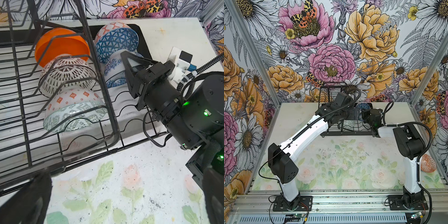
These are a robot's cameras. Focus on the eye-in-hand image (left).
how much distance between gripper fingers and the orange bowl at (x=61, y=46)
28.6 centimetres
